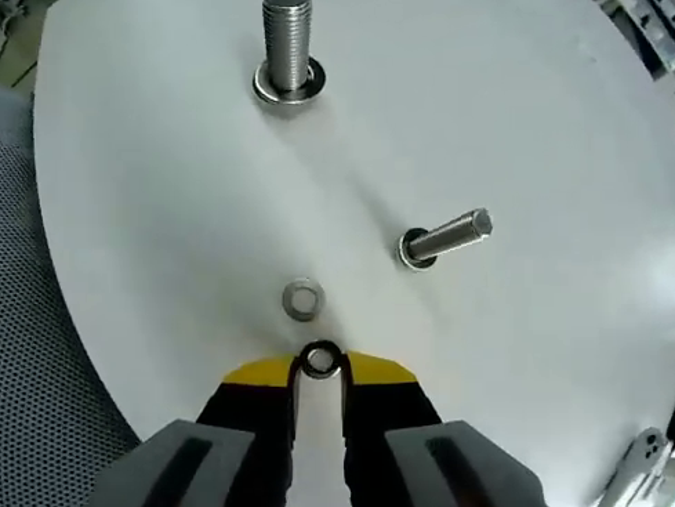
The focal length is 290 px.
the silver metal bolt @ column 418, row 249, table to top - 61 mm
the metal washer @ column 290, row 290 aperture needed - 19 mm
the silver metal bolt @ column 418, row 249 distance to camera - 116 mm
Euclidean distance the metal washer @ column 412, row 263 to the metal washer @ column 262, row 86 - 111 mm
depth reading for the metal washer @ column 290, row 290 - 128 mm
